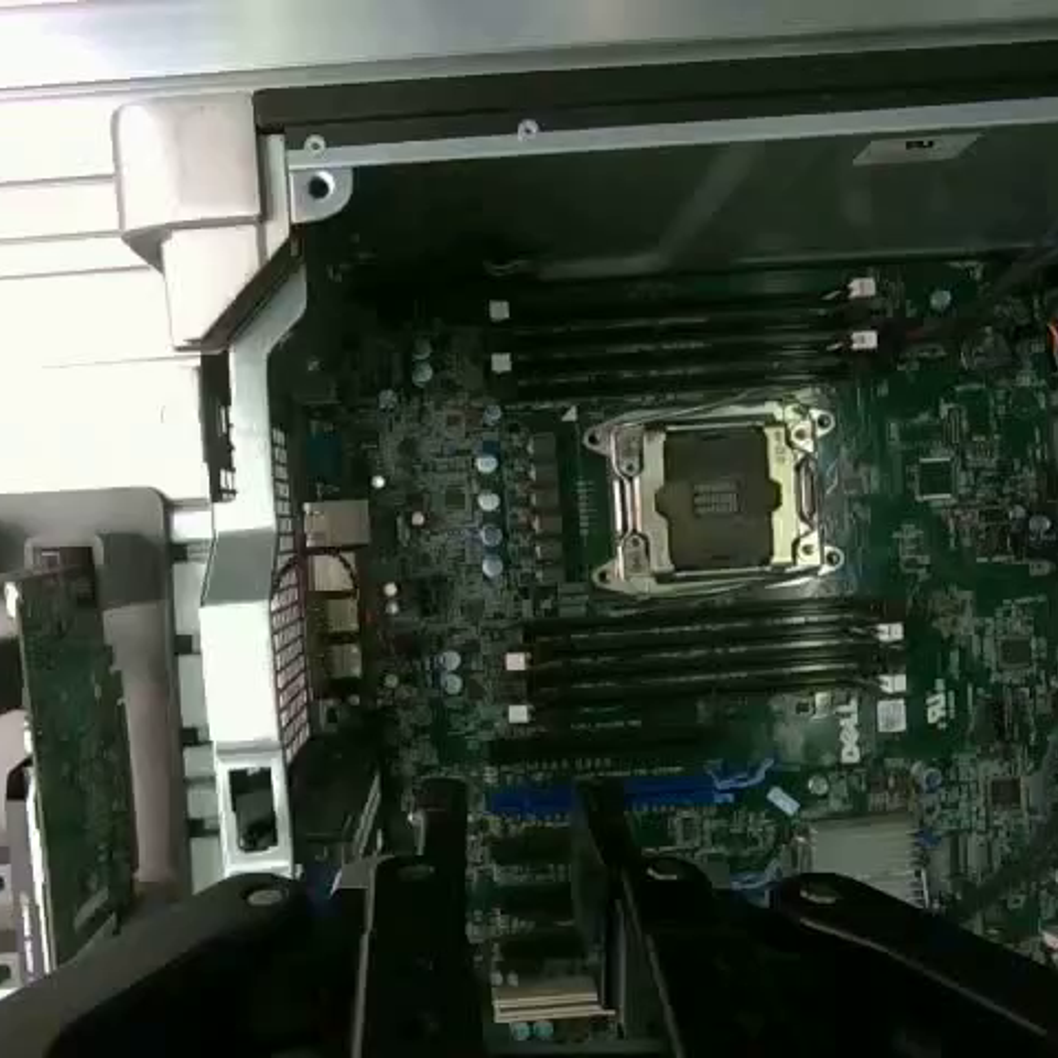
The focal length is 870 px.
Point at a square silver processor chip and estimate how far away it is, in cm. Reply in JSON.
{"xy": [715, 494], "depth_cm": 35.3}
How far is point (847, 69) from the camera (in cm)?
20.8
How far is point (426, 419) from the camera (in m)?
0.355
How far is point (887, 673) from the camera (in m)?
0.356
